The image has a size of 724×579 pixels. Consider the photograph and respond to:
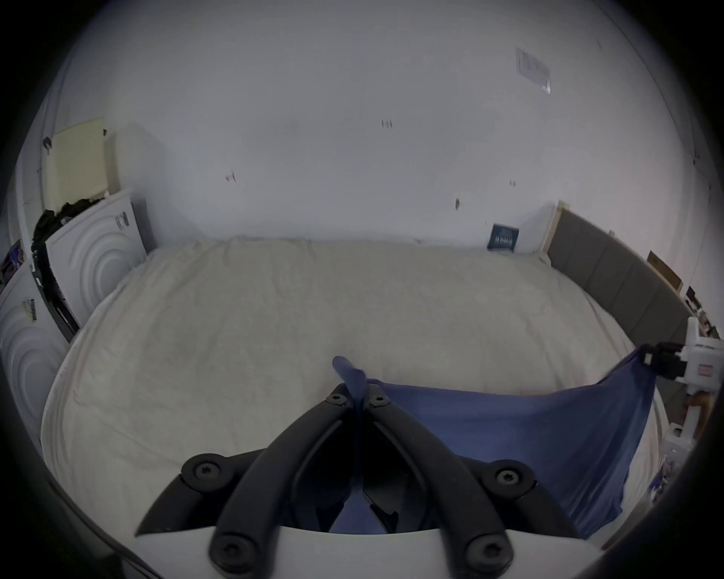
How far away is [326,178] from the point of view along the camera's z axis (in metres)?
0.768

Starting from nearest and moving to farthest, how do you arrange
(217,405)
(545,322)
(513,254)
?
1. (217,405)
2. (545,322)
3. (513,254)

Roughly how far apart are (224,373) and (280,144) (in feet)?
2.627

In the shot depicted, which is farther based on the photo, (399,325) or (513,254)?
(513,254)

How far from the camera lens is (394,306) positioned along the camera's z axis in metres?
0.519

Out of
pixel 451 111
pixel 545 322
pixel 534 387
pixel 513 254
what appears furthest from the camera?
pixel 513 254

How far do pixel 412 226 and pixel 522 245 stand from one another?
66.1 cm

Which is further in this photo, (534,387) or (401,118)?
(401,118)

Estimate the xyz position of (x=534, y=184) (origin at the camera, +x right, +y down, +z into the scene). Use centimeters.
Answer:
(84.6, -52.6, 74.9)

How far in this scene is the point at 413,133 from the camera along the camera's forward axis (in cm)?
66.5

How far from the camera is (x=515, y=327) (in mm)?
467

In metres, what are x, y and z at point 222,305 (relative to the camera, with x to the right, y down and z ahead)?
(-0.354, 0.038, 0.470)

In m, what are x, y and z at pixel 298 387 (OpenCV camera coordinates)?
(-0.108, 0.164, 0.330)

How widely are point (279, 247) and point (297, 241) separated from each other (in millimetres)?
80

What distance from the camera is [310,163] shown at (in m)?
0.727

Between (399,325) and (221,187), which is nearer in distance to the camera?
(399,325)

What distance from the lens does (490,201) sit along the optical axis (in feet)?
2.697

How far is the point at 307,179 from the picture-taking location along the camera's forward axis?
766 mm

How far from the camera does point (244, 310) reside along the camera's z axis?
463mm

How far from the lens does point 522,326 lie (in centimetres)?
47.1

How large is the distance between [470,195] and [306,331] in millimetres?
867

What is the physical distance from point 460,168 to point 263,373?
0.969 m

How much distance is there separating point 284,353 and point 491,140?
3.500 ft
